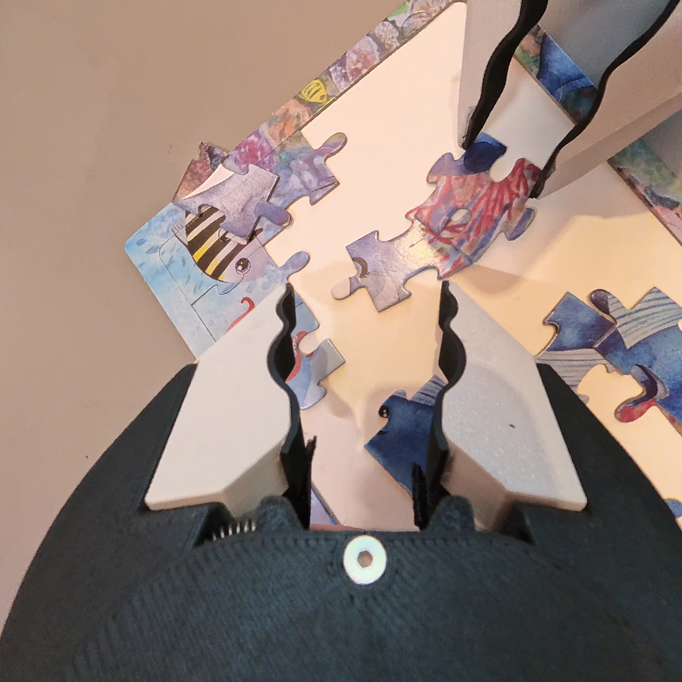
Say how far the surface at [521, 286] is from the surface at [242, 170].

The distance from the surface at [521, 286] to the surface at [242, 170] is 14.3 cm.

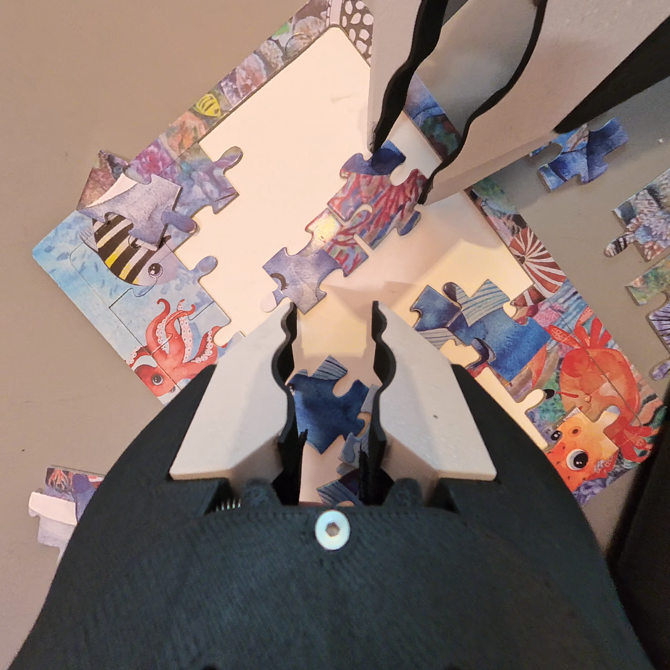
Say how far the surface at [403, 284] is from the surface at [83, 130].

The distance from the surface at [403, 284] to the surface at [83, 130] is 18.7 cm.

